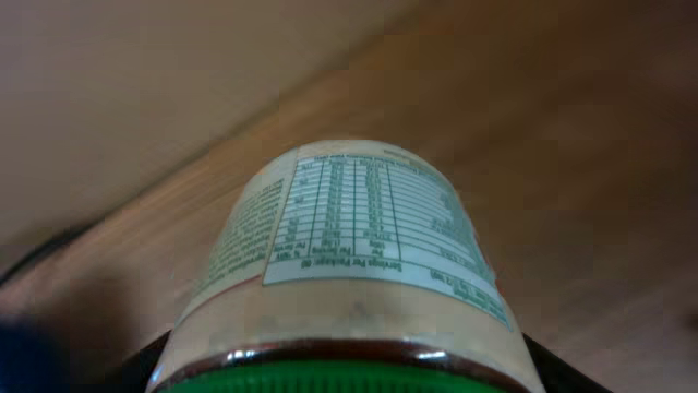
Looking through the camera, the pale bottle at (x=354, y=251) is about 6.5 centimetres away.
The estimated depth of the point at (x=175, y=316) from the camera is 24.8 centimetres.
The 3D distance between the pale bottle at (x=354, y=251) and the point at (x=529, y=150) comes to 22.4 centimetres.
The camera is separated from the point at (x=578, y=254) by 21.9 centimetres.
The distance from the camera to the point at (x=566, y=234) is 22.4 centimetres.
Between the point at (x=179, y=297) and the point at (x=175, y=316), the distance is 1.3 centimetres.
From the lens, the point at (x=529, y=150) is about 24.5 centimetres away.
